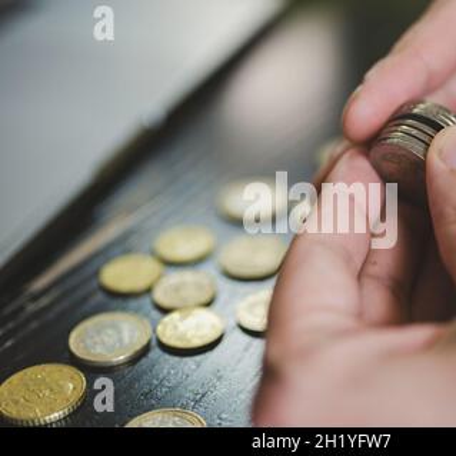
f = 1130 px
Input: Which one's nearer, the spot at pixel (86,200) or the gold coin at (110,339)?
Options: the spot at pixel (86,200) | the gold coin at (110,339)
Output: the gold coin at (110,339)
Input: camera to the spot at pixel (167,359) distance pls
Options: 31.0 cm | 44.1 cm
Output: 31.0 cm
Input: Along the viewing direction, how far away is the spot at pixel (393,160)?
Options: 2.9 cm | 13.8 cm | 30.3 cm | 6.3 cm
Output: 30.3 cm
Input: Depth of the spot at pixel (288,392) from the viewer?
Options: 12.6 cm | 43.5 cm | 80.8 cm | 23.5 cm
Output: 23.5 cm
